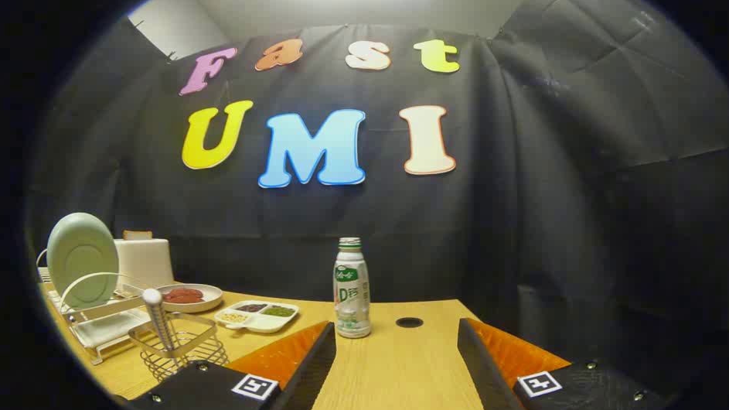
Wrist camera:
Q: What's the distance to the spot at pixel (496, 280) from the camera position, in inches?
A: 26.4in
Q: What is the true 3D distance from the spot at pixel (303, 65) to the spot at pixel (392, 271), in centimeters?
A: 100.6cm
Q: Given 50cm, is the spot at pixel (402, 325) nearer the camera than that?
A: yes
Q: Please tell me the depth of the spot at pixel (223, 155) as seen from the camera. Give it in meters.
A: 0.828m
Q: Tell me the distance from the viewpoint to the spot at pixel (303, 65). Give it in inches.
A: 36.2in
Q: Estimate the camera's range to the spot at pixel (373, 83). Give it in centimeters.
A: 88.2cm
